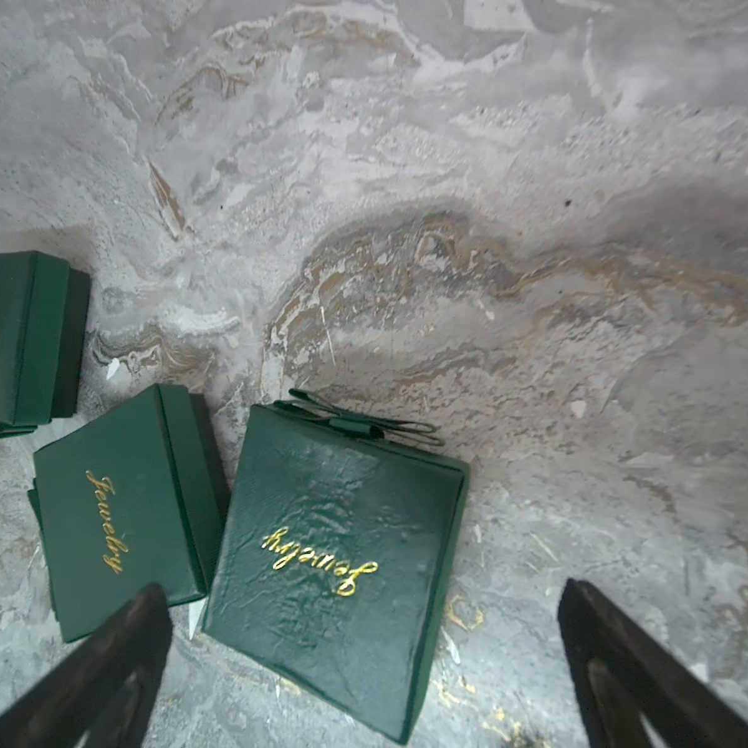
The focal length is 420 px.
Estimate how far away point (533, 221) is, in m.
0.171
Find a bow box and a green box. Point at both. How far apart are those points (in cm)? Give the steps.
Bow box: at (326, 598), depth ≈ 14.7 cm
Green box: at (131, 492), depth ≈ 18.3 cm
Offset in the image plane ≈ 9.3 cm
Depth offset = 18.3 - 14.7 = 3.6 cm
Distance = sqrt(offset in the image plane^2 + depth offset^2) = sqrt(9.3^2 + 3.6^2) = 10.0 cm
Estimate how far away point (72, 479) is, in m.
0.196
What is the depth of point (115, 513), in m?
0.185
